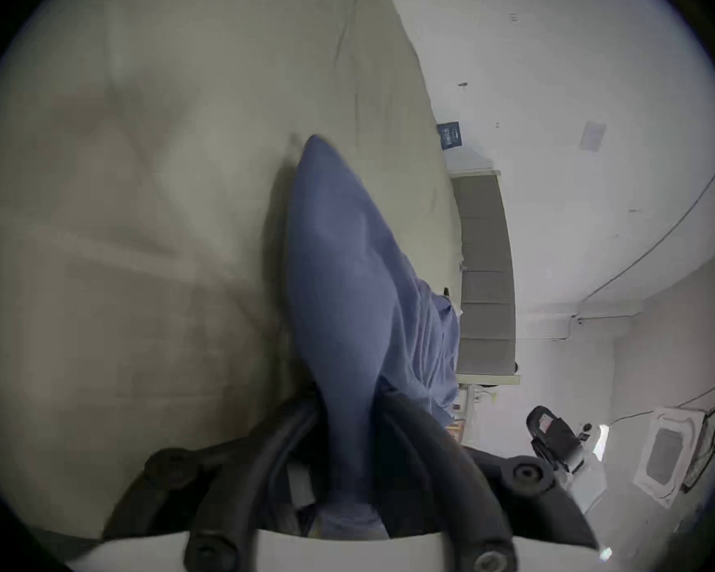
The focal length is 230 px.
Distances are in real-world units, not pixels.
I'm wondering how far the spot at (454, 189) is from the spot at (475, 144). Roughly is fine. Answer in a sentence. From the spot at (475, 144) to the spot at (454, 189) it is 31 centimeters.
I'm trying to tell which is farther from the camera, the spot at (552, 194) or the spot at (460, 107). Answer in a sentence. When the spot at (552, 194) and the spot at (460, 107) are compared by camera distance, the farther is the spot at (552, 194).
Now determine: the spot at (480, 109) or the spot at (475, 144), which is farther from the camera? Answer in a sentence. Between the spot at (480, 109) and the spot at (475, 144), the greater distance from the camera belongs to the spot at (475, 144).
Straight-line distance, the spot at (460, 107) to the spot at (531, 348)? Roughly is fine. Answer in a sentence. The straight-line distance between the spot at (460, 107) and the spot at (531, 348) is 436 centimeters.
What is the true 3D distance from the spot at (479, 245) to the spot at (480, 109)? Roughly is fine. Answer in a sentence. In the real scene, the spot at (479, 245) and the spot at (480, 109) are separated by 71 centimeters, point to point.
Which is nearest the camera out of the spot at (454, 189) and the spot at (531, 348)? Answer in a sentence. Looking at the spot at (454, 189) and the spot at (531, 348), what sits nearer the lens is the spot at (454, 189).
depth of the spot at (479, 245)
Roughly is fine. Tell me briefly. The spot at (479, 245) is at a depth of 107 centimeters.
